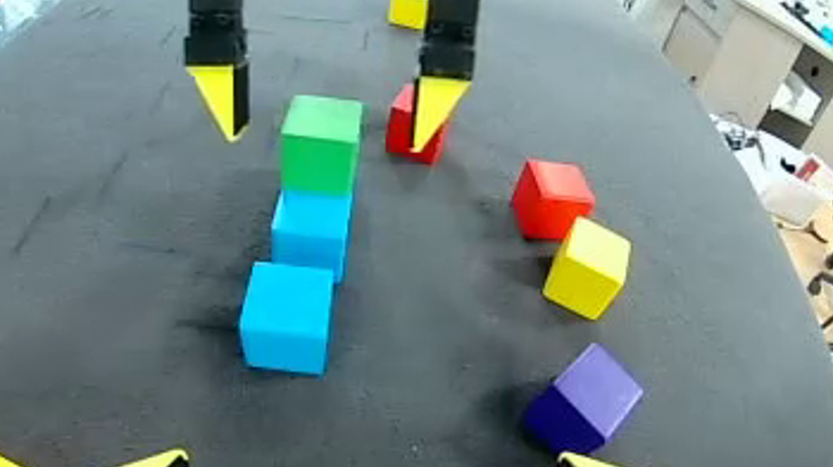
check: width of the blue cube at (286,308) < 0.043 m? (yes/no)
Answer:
yes
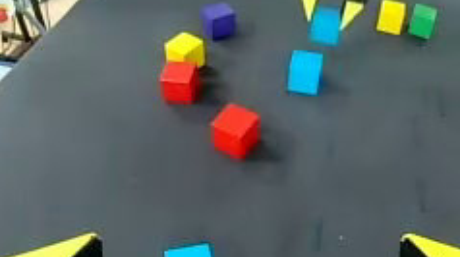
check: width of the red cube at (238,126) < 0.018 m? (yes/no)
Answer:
no
